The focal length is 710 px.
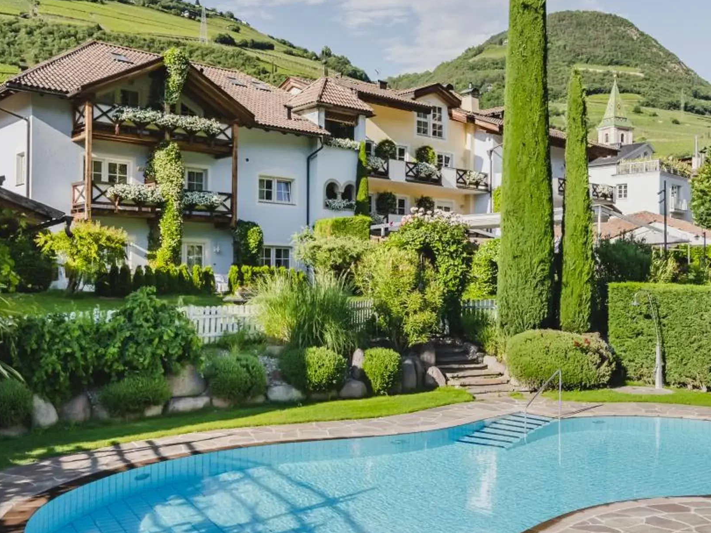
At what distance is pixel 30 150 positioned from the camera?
1007 inches

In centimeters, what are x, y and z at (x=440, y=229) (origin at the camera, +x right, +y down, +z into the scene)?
(241, -103, 1960)

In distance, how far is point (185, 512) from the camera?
351 inches

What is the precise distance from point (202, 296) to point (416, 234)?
8.19 metres

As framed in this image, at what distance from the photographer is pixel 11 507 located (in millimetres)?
8132

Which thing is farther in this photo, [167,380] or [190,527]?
[167,380]

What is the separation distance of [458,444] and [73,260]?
14002 mm

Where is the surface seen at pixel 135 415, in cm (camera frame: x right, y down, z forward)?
(-386, 265, 1304)

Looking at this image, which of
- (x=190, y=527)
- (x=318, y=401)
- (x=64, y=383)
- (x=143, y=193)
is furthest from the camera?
(x=143, y=193)

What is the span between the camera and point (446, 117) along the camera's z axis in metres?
37.7

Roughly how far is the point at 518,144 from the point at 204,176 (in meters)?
14.9

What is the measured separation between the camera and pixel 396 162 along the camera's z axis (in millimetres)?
34020

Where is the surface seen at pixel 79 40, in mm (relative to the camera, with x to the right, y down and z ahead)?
(-24046, -19890, 65438)

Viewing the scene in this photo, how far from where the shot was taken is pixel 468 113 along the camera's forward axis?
3785cm

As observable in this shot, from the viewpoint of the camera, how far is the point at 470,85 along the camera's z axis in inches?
1684

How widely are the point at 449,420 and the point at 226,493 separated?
5093mm

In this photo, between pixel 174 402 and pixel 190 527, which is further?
pixel 174 402

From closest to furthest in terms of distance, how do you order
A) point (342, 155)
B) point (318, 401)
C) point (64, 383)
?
point (64, 383)
point (318, 401)
point (342, 155)

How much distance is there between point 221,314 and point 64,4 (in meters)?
76.1

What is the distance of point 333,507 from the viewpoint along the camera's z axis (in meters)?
9.11

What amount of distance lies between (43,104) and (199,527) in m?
21.3

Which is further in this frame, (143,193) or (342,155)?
(342,155)

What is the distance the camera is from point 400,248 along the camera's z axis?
18.7 metres
